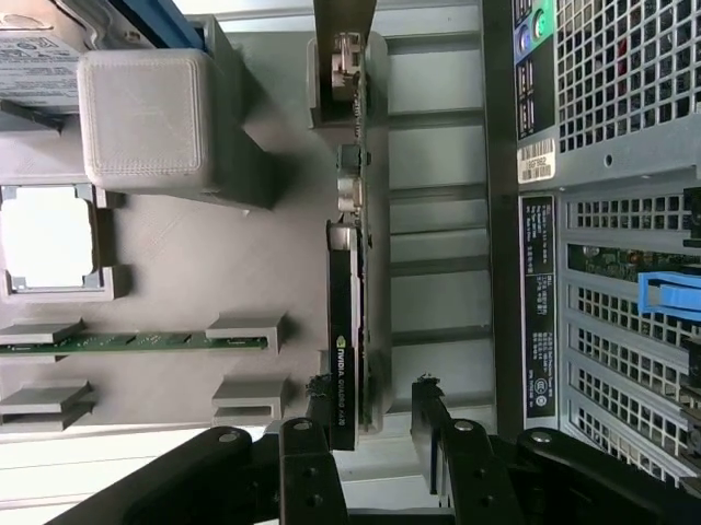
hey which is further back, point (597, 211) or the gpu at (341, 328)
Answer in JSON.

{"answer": "point (597, 211)"}

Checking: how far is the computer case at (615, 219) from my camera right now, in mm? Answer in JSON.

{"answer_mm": 180}

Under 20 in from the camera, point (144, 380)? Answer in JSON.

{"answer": true}

